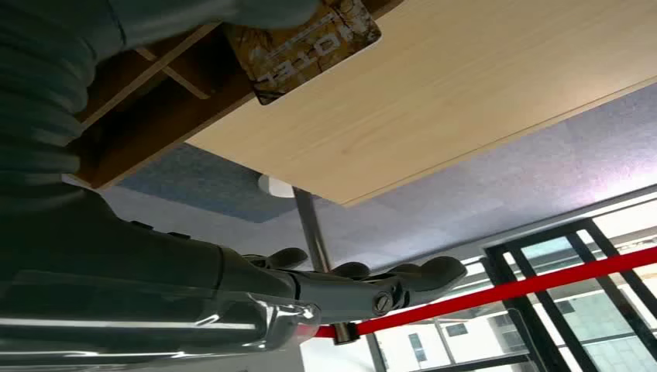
Find the distance between the spot at pixel (101, 138) and the camera. In cm, please. Roughly is fine.
=> approx. 23 centimetres
